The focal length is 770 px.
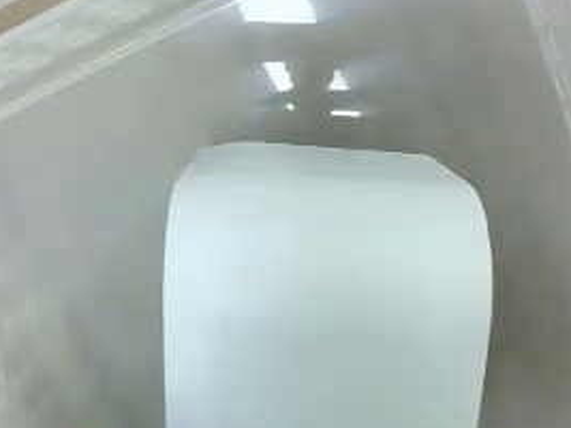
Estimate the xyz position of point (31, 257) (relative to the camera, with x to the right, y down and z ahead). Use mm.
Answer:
(-62, 11, 183)

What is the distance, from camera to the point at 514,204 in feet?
0.58

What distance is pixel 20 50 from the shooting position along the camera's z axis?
0.503 feet

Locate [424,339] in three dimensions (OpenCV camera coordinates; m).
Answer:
(0.018, 0.016, 0.096)

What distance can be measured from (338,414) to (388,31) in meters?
0.10

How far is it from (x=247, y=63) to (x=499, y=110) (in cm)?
5.9

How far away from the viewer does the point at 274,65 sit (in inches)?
6.79

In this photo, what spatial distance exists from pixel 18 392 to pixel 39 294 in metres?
0.03

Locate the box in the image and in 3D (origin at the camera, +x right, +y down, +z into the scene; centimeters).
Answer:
(330, 281), at (0.5, 0.8, 9.4)

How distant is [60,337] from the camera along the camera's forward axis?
0.615 ft

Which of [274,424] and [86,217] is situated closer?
[274,424]

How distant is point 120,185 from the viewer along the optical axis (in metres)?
0.18

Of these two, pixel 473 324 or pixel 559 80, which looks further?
pixel 559 80

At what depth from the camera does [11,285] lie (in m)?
0.18

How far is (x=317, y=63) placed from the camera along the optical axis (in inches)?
6.78

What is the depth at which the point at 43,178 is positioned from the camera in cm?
17.8

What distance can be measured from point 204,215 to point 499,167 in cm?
10.2
